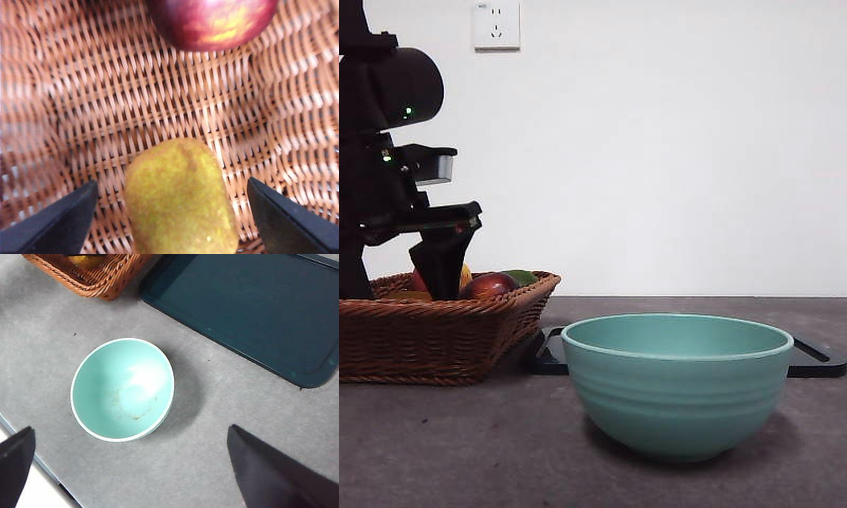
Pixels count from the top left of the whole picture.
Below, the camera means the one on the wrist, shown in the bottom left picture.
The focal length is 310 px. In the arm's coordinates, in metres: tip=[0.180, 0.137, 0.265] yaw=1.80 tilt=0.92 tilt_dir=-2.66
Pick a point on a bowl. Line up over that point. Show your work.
Bowl: pixel (122, 390)
Going straight down, the gripper lands at: (204, 498)
Offset right in the image ≈ -0.089 m
Offset up in the image ≈ 0.130 m
Image right, in the arm's axes = (cos(yaw), sin(yaw)) = (cos(1.80), sin(1.80)) = (-0.227, 0.974)
Image up, in the arm's axes = (-sin(yaw), cos(yaw)) = (-0.974, -0.227)
Move = offset right * image right + offset up * image up = -0.089 * (-0.227, 0.974) + 0.130 * (-0.974, -0.227) = (-0.106, -0.116) m
New position = tip + move = (0.180, 0.137) + (-0.106, -0.116) = (0.074, 0.021) m
Length of the move = sqrt((-0.106)^2 + (-0.116)^2) = 0.157 m
Lined up before moving (within 0.02 m)? 0.157 >= 0.02, so no
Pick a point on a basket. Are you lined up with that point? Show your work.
Basket: pixel (112, 256)
Going straight down, the gripper lands at: (204, 498)
Offset right in the image ≈ -0.099 m
Offset up in the image ≈ 0.345 m
Image right, in the arm's axes = (cos(yaw), sin(yaw)) = (cos(1.80), sin(1.80)) = (-0.227, 0.974)
Image up, in the arm's axes = (-sin(yaw), cos(yaw)) = (-0.974, -0.227)
Move = offset right * image right + offset up * image up = -0.099 * (-0.227, 0.974) + 0.345 * (-0.974, -0.227) = (-0.314, -0.175) m
New position = tip + move = (0.180, 0.137) + (-0.314, -0.175) = (-0.134, -0.038) m
Length of the move = sqrt((-0.314)^2 + (-0.175)^2) = 0.359 m
Lined up (within 0.02 m)? 0.359 >= 0.02, so no
